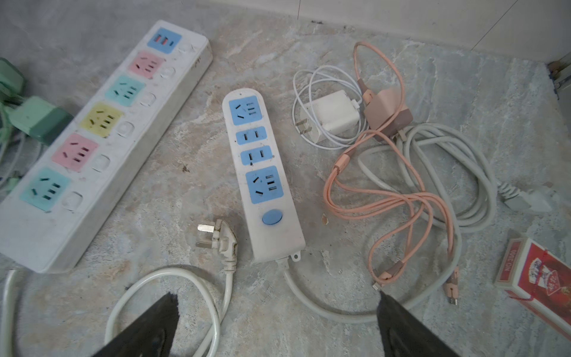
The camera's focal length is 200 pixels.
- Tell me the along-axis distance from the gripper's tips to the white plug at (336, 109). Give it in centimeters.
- 20.4 centimeters ahead.
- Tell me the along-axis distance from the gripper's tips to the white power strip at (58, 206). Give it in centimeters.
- 10.8 centimeters ahead.
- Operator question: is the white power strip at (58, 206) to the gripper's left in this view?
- Yes
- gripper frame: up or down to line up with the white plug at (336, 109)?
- The gripper should go up.
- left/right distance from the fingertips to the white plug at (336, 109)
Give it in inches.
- From here, 3.1 inches to the right.
